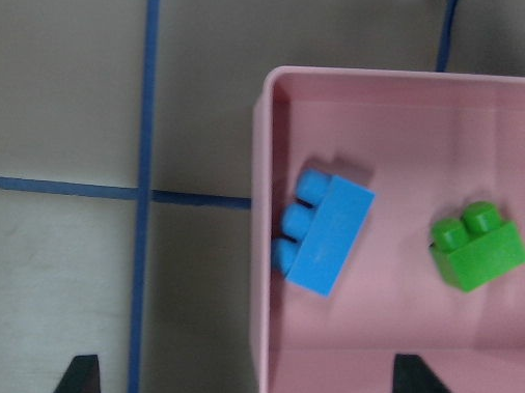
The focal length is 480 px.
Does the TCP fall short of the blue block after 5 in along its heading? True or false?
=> True
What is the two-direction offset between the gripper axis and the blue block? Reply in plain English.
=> Roughly 2.9 in to the right and 0.1 in up.
